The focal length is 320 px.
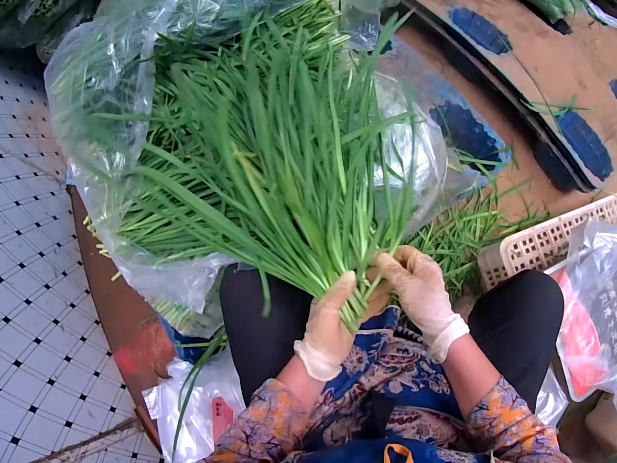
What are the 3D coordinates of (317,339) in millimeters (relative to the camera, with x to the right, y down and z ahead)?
(9, 125, 362)

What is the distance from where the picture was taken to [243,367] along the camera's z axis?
0.440 m

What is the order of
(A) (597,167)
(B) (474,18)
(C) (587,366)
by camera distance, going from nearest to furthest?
(C) (587,366)
(A) (597,167)
(B) (474,18)

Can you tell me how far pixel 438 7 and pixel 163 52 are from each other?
0.832m

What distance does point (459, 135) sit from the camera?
2.670 feet

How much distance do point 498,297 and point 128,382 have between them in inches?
41.10

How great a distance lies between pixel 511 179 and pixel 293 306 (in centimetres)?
78.1

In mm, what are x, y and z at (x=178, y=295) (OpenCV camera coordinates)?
(-192, 88, 437)

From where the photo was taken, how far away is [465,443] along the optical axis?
0.310 m

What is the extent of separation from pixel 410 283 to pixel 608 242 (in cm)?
38.6

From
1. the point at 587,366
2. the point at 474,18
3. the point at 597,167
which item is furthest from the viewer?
the point at 474,18

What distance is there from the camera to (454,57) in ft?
2.877

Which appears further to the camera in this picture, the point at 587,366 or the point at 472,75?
the point at 472,75

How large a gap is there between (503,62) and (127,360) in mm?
1450

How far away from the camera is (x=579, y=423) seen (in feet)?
1.958

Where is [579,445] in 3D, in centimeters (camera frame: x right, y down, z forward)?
(82.2, 66.3, 56.6)

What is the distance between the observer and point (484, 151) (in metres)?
0.755

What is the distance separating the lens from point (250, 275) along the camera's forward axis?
0.439 m

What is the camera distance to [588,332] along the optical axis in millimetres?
437

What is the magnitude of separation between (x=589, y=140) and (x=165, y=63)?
1.062m

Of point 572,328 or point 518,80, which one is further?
point 518,80

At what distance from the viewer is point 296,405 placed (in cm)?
34.2
